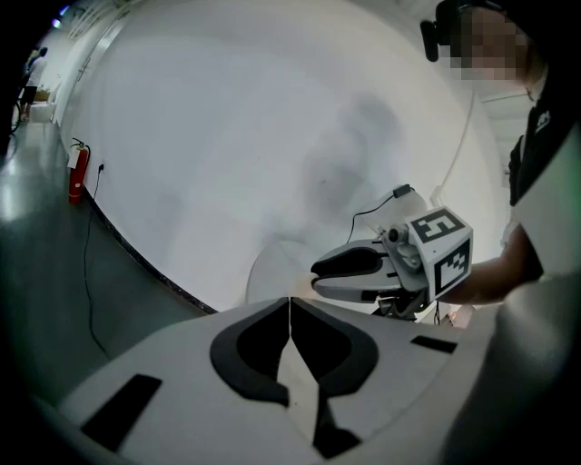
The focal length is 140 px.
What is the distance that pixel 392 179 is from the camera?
18.98 inches

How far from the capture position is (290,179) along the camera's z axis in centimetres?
48.4

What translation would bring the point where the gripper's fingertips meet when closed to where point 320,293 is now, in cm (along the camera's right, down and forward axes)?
(3.1, 2.5, 4.9)

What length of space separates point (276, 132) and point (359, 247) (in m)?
0.474

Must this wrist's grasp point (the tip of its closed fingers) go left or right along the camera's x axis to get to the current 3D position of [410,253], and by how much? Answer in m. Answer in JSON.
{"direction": "right", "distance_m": 0.130}

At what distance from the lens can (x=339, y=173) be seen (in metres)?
0.478

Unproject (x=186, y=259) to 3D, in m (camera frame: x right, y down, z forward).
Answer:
(-0.514, 0.144, 0.581)

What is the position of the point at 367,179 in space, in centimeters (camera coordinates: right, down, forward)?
(31.0, -20.5, 48.5)

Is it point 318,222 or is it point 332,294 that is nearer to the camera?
point 332,294

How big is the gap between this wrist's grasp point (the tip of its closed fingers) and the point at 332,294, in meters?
0.064

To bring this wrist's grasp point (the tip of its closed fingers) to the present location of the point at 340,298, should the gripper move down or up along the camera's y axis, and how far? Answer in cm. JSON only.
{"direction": "down", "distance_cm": 2.9}

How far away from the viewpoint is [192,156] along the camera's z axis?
0.440 metres

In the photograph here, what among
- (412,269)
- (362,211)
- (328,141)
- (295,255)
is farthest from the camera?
(362,211)

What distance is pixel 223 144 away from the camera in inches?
17.10

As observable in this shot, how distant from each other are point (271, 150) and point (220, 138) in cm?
20.7

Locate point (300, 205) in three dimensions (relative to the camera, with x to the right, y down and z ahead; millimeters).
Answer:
(43, -95, 515)

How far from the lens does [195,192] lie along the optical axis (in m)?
0.485

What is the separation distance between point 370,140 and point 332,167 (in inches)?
7.96

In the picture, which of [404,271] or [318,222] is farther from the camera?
[318,222]

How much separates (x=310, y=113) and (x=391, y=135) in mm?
349

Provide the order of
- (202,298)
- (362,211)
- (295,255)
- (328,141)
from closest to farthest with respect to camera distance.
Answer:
(295,255) → (328,141) → (362,211) → (202,298)

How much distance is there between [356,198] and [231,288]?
2.352 feet

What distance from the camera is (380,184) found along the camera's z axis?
19.34 inches

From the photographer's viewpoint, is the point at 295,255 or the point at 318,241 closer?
the point at 295,255

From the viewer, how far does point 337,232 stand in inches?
21.75

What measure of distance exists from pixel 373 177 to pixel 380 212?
0.214 m

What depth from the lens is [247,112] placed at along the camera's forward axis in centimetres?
39.8
